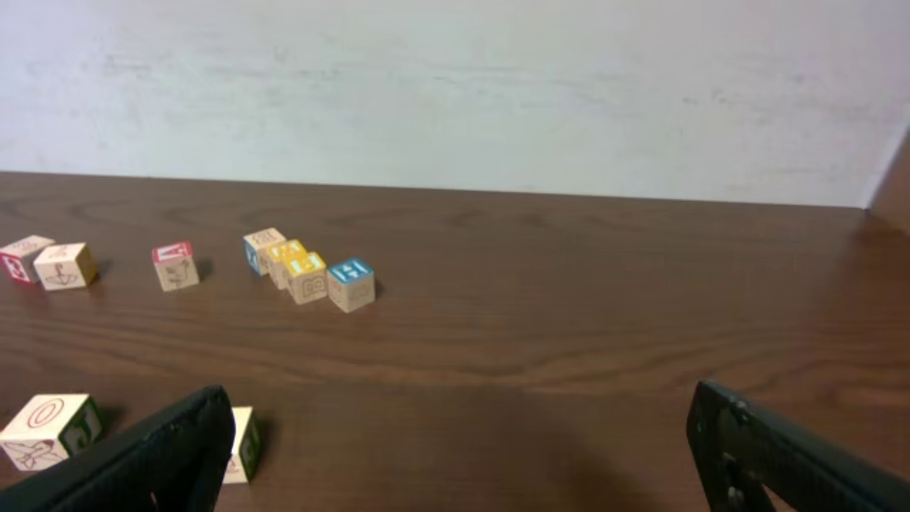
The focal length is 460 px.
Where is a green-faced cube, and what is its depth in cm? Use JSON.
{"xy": [245, 452], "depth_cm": 24.9}
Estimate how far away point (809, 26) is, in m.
0.496
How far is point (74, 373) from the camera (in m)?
0.315
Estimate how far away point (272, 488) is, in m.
0.250
